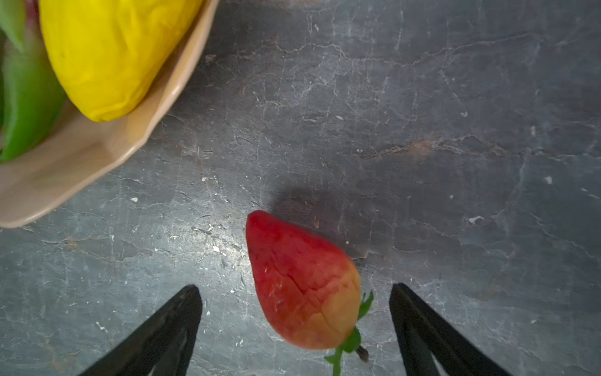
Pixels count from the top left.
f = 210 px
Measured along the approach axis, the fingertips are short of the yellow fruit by 0.040 m.
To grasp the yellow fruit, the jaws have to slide left.
